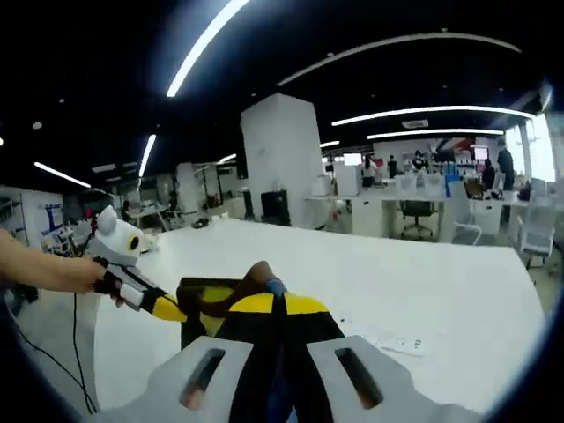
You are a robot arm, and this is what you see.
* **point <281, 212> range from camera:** 2.82 meters
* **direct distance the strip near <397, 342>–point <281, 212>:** 2.59 meters
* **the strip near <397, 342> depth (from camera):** 0.26 meters
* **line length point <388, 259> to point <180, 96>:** 3.48 meters
